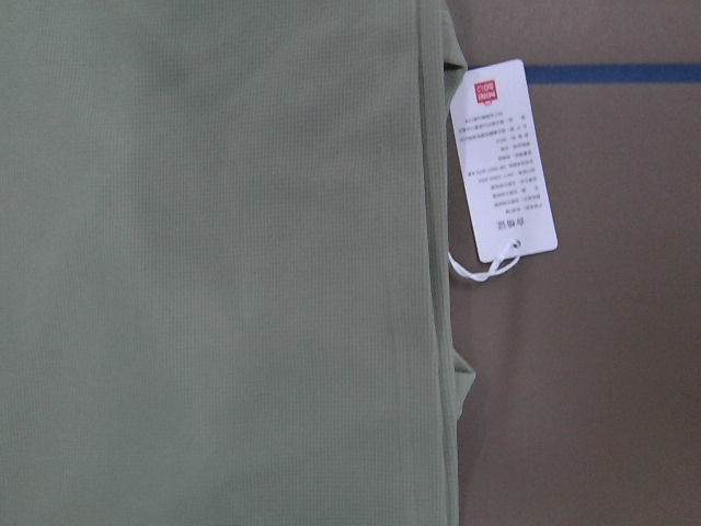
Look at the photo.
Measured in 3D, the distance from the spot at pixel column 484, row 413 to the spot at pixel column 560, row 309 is 7 centimetres.
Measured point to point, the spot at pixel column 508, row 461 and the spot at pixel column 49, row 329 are 26 centimetres apart.
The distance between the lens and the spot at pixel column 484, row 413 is 27 centimetres.
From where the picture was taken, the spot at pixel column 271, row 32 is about 27 centimetres away.
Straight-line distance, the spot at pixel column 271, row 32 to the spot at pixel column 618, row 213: 20 centimetres.
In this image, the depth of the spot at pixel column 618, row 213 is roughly 26 centimetres.
